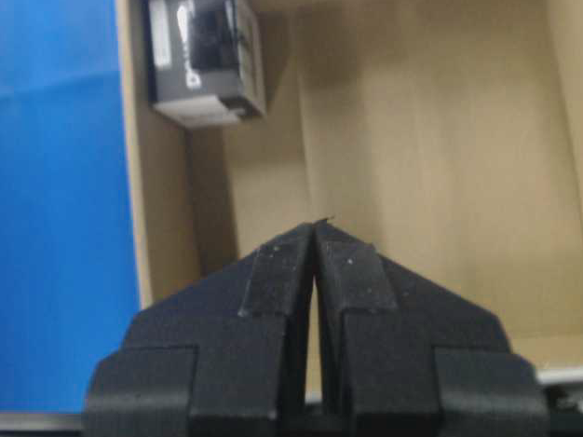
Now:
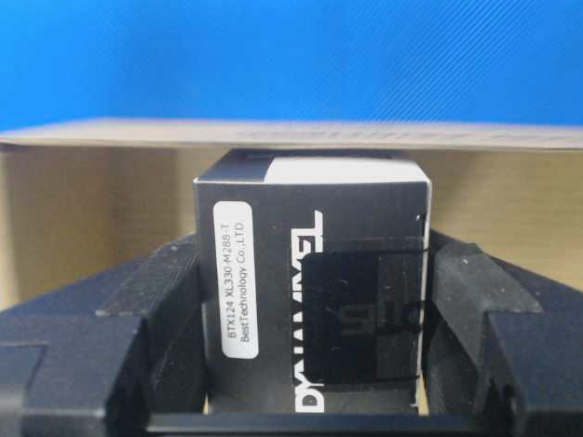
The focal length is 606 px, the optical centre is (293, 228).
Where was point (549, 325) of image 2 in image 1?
on the gripper
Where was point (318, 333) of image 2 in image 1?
out of view
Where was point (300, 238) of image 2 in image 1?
out of view
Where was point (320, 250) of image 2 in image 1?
out of view
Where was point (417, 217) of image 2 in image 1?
moved
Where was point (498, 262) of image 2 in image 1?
on the gripper
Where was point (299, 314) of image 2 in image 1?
out of view
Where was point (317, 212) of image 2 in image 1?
out of view
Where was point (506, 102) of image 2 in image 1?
out of view
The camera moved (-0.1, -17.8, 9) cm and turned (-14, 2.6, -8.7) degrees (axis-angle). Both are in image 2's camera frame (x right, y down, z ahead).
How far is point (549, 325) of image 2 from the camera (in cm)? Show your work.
In image 1: it moves with the camera, so can't triangulate
Estimated depth ~ 8.7 cm
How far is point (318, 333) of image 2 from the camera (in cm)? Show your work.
In image 1: out of view, so can't triangulate
Estimated depth ~ 12.3 cm
